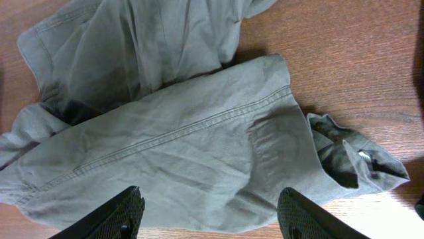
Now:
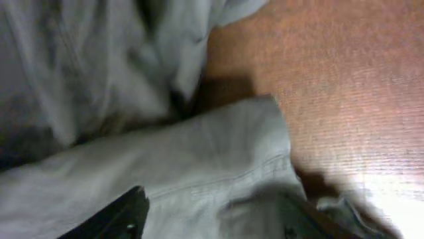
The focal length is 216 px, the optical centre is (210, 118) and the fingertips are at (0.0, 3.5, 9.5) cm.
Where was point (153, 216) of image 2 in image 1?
[207, 130]
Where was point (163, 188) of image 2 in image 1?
[214, 111]
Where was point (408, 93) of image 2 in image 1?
[367, 49]
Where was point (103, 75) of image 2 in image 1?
[180, 45]
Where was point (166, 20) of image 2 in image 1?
[218, 12]
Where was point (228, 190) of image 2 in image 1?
[253, 112]
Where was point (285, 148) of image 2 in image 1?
[288, 80]
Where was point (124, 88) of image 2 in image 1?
[193, 52]
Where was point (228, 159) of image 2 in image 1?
[253, 89]
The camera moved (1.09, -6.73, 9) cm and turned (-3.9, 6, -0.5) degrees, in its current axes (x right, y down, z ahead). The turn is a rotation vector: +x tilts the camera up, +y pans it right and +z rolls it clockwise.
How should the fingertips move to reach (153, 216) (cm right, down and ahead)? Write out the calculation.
In image 1: (207, 130)
Lens distortion: small
Without the rotation = (207, 130) rotated by (3.9, -6, 0.5) degrees = (184, 115)
Disparity in y = 115 − 216 = -101 px
Pixels from centre = 115 − 118 = -3 px
Depth = (focal length × move down − pixels from centre × move ahead) ÷ disparity = (216 × (-6.73) − (-3) × 9) ÷ (-101) = (-1453.68 − (-27)) ÷ (-101) = -1426.68 ÷ (-101) = 14.1 cm
Right of the camera = (x − centre x) × depth ÷ focal length = (153 − 210) × 14.1 ÷ 216 = -3.7 cm
Down from the camera = (y − centre y) × depth ÷ focal length = (216 − 118) × 14.1 ÷ 216 = 6.4 cm
From the fingertips = (right, down, depth) − fingertips = (-3.7, 6.4, 14.1) − (0.0, 3.5, 9.5) = (-3.7, 2.9, 4.6) cm
Between the fingers? no
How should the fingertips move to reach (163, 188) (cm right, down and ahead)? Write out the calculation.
In image 1: (214, 111)
Lens distortion: small
Without the rotation = (214, 111) rotated by (3.9, -6, 0.5) degrees = (191, 96)
Disparity in y = 96 − 188 = -92 px
Pixels from centre = 96 − 118 = -22 px
Depth = (focal length × move down − pixels from centre × move ahead) ÷ disparity = (216 × (-6.73) − (-22) × 9) ÷ (-92) = (-1453.68 − (-198)) ÷ (-92) = -1255.68 ÷ (-92) = 13.6 cm
Right of the camera = (x − centre x) × depth ÷ focal length = (163 − 210) × 13.6 ÷ 216 = -3.0 cm
Down from the camera = (y − centre y) × depth ÷ focal length = (188 − 118) × 13.6 ÷ 216 = 4.4 cm
From the fingertips = (right, down, depth) − fingertips = (-3.0, 4.4, 13.6) − (0.0, 3.5, 9.5) = (-3.0, 0.9, 4.1) cm
Between the fingers? no
